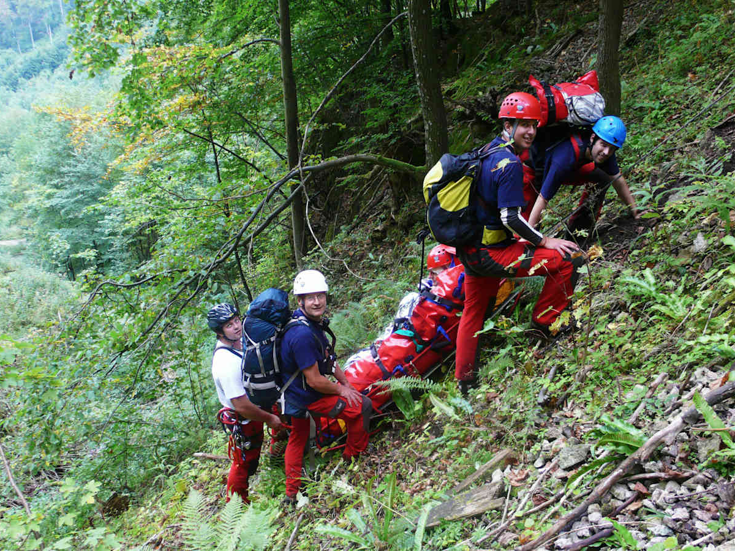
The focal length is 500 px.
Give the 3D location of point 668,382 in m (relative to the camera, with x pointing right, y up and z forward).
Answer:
(1.79, -0.64, 2.96)

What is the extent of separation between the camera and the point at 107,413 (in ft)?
25.0

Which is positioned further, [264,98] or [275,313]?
[264,98]

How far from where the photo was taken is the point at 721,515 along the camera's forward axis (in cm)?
204

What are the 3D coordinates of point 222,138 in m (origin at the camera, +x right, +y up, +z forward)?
(-3.41, 3.23, 11.74)

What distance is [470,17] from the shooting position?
1153 centimetres

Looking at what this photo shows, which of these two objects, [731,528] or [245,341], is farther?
[245,341]

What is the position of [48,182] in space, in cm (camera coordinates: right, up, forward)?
(-2286, 669, 3580)

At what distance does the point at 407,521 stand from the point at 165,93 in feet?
27.5

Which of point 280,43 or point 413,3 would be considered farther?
point 280,43

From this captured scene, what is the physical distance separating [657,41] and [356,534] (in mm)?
8435

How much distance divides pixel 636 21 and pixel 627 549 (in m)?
9.27

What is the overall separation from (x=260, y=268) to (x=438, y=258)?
8.40 meters

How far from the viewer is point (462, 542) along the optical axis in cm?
284

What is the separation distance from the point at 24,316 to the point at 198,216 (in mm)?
21646

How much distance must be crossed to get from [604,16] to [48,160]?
4146 cm

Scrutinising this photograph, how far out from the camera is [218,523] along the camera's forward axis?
361 centimetres

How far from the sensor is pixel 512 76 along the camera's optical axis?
834 cm

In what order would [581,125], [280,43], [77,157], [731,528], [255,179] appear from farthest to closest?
[77,157], [255,179], [280,43], [581,125], [731,528]

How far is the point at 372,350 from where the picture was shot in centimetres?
555

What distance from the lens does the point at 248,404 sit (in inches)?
203

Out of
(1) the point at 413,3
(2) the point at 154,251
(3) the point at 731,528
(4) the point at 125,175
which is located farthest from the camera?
(4) the point at 125,175

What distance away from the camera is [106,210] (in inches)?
1295
